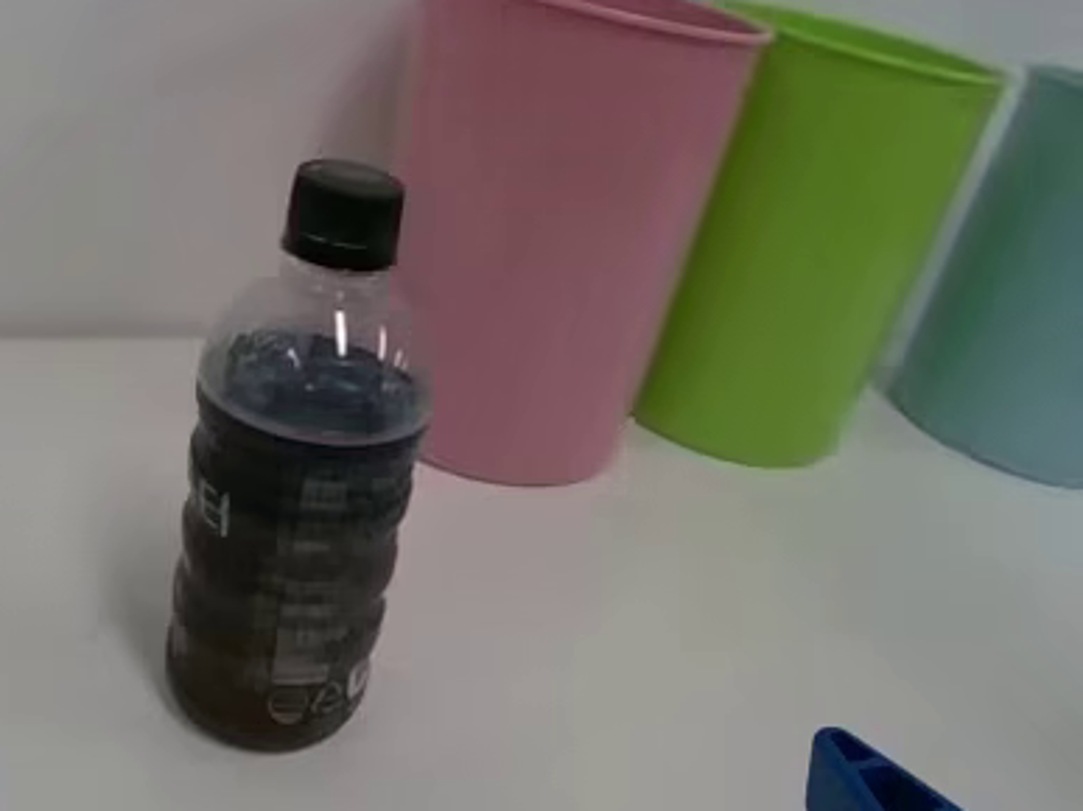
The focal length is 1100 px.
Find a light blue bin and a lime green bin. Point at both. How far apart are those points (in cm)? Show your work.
Light blue bin: at (1000, 289), depth: about 65.6 cm
Lime green bin: at (821, 239), depth: about 55.0 cm
Offset in the image plane: about 14.9 cm
Depth offset = 65.6 - 55.0 = 10.6 cm
Straight-line distance = sqrt(offset in the image plane^2 + depth offset^2) = sqrt(14.9^2 + 10.6^2) = 18.3 cm
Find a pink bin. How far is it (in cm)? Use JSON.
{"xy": [563, 222], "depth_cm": 47.2}
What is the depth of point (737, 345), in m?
0.58
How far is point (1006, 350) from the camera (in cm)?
65.9
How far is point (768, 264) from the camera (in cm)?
56.0
